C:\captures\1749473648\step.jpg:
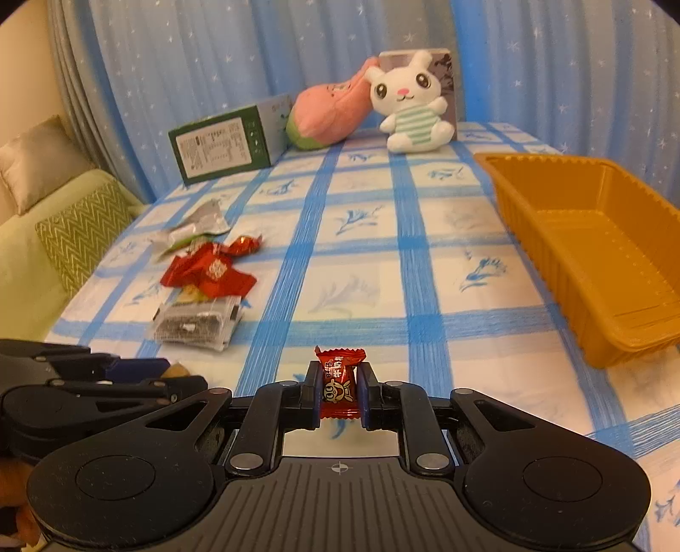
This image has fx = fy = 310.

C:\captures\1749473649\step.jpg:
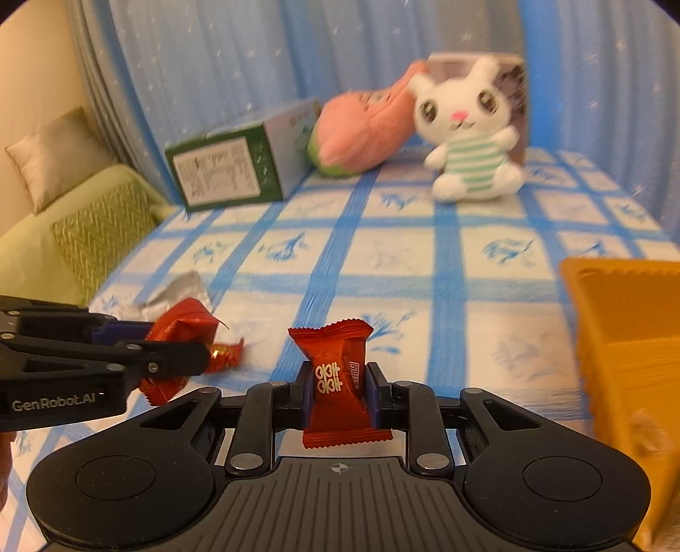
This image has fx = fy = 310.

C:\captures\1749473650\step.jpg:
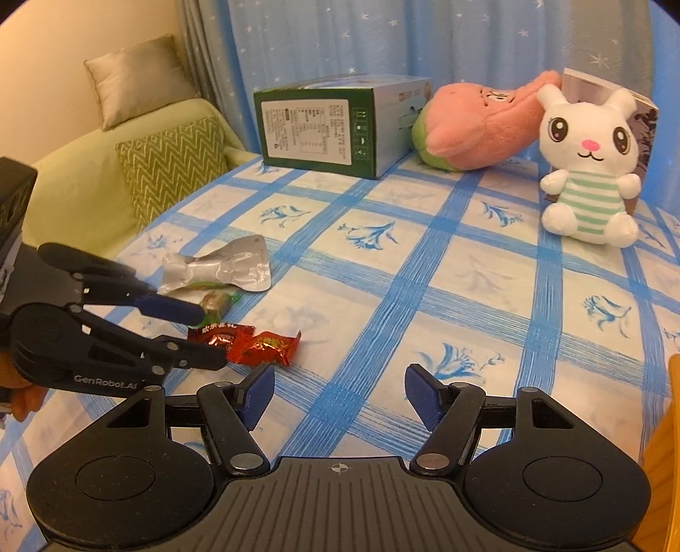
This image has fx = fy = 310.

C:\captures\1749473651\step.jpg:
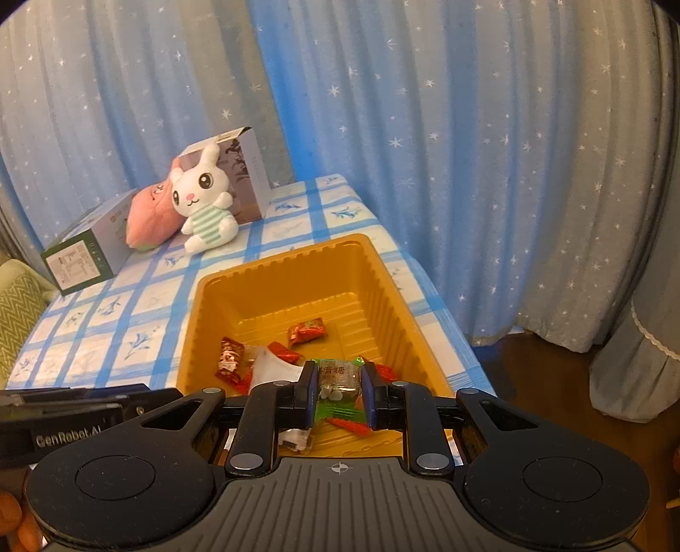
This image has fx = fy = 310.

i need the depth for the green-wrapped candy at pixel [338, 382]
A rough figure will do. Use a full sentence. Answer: The distance from the camera to the green-wrapped candy at pixel [338, 382] is 13 centimeters.
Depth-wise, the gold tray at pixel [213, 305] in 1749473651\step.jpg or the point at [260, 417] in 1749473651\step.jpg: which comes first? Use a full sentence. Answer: Of the gold tray at pixel [213, 305] in 1749473651\step.jpg and the point at [260, 417] in 1749473651\step.jpg, nearest the camera position is the point at [260, 417] in 1749473651\step.jpg.
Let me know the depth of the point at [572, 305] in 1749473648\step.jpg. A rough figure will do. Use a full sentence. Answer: The depth of the point at [572, 305] in 1749473648\step.jpg is 17 centimeters.
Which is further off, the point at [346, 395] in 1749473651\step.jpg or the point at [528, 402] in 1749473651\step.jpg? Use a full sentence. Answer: In terms of distance to the camera, between the point at [346, 395] in 1749473651\step.jpg and the point at [528, 402] in 1749473651\step.jpg the larger belongs to the point at [528, 402] in 1749473651\step.jpg.
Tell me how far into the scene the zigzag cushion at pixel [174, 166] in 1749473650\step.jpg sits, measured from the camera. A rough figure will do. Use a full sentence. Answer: The range from the camera to the zigzag cushion at pixel [174, 166] in 1749473650\step.jpg is 93 centimeters.
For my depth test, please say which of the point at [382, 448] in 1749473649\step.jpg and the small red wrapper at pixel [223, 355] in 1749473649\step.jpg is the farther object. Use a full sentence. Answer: Ranking the point at [382, 448] in 1749473649\step.jpg and the small red wrapper at pixel [223, 355] in 1749473649\step.jpg by depth, the farther comes out as the small red wrapper at pixel [223, 355] in 1749473649\step.jpg.
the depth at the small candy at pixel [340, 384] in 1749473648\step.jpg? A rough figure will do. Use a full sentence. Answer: The distance from the camera to the small candy at pixel [340, 384] in 1749473648\step.jpg is 13 centimeters.
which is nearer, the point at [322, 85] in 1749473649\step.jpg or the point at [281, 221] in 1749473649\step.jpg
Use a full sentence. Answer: Of the point at [281, 221] in 1749473649\step.jpg and the point at [322, 85] in 1749473649\step.jpg, the one nearer the lens is the point at [281, 221] in 1749473649\step.jpg.
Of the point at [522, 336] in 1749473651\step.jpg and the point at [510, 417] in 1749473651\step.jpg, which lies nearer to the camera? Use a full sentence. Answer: Of the point at [522, 336] in 1749473651\step.jpg and the point at [510, 417] in 1749473651\step.jpg, the one in front from the camera's view is the point at [510, 417] in 1749473651\step.jpg.
